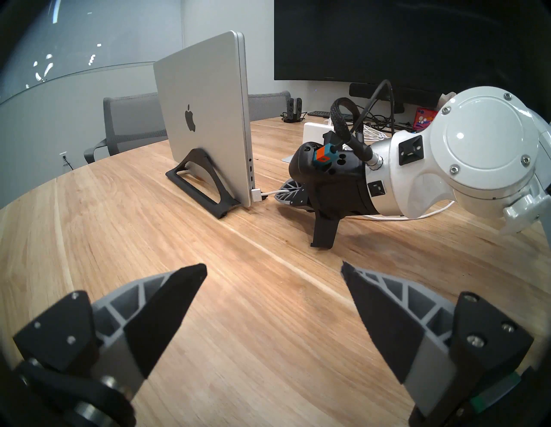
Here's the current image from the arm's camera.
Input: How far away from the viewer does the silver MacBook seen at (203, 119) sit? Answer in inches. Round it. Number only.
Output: 12
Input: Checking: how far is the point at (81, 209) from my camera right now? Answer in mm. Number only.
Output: 330
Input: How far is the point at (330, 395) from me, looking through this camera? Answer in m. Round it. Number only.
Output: 0.13
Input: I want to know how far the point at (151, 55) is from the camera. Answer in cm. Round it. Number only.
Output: 184
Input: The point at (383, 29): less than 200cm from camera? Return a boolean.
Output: true
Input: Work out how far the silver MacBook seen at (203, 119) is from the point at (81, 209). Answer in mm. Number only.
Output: 279
